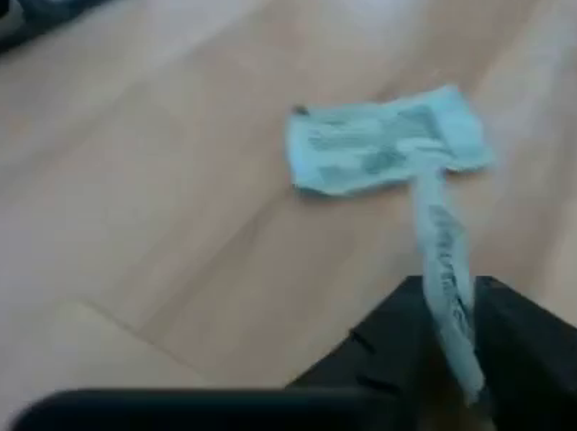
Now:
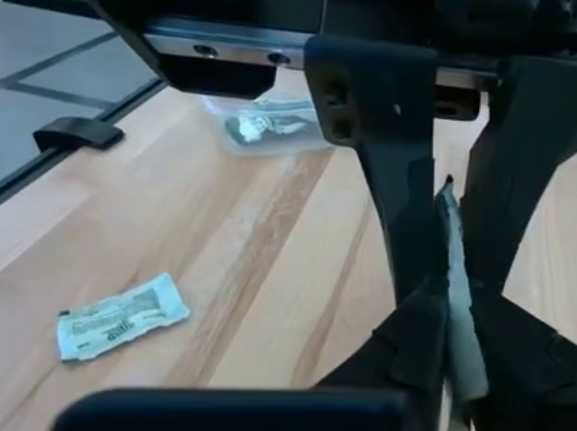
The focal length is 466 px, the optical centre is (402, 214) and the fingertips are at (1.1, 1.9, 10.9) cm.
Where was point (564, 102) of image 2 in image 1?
out of view
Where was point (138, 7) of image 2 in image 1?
out of view
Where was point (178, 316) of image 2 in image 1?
[474, 159]
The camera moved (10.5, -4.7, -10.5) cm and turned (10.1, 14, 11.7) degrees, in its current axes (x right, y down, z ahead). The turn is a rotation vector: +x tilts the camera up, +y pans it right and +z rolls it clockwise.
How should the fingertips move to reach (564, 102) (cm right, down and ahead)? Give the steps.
In image 1: out of view, so can't triangulate
Depth: about 11.1 cm
Right of the camera = (x - centre x) * depth / focal length = (564 - 402) * 11.1 / 466 = 3.9 cm
Down from the camera = (y - centre y) * depth / focal length = (102 - 214) * 11.1 / 466 = -2.7 cm
Offset = (right, down, depth) - fingertips = (3.9, -2.7, 11.1) - (1.1, 1.9, 10.9) = (2.8, -4.6, 0.2) cm
Between the fingers? no
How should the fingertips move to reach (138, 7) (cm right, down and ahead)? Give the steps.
In image 1: out of view, so can't triangulate
Depth: about 11.2 cm
Right of the camera = (x - centre x) * depth / focal length = (138 - 402) * 11.2 / 466 = -6.3 cm
Down from the camera = (y - centre y) * depth / focal length = (7 - 214) * 11.2 / 466 = -5.0 cm
Offset = (right, down, depth) - fingertips = (-6.3, -5.0, 11.2) - (1.1, 1.9, 10.9) = (-7.4, -6.9, 0.3) cm
Between the fingers? no
